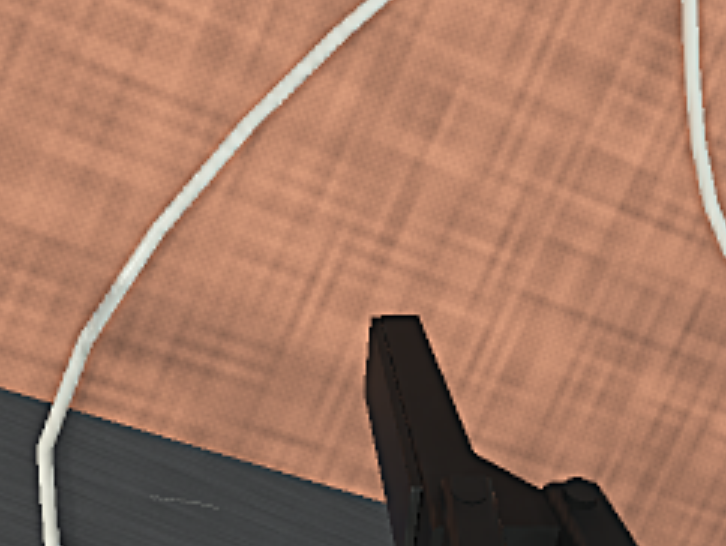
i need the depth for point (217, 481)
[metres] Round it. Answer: 0.25
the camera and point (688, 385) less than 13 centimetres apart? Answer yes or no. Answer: No
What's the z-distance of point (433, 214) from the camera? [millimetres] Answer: 244
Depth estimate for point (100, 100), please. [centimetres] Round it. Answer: 21
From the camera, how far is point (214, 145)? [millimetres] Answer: 221
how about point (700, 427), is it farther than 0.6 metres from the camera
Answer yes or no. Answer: No
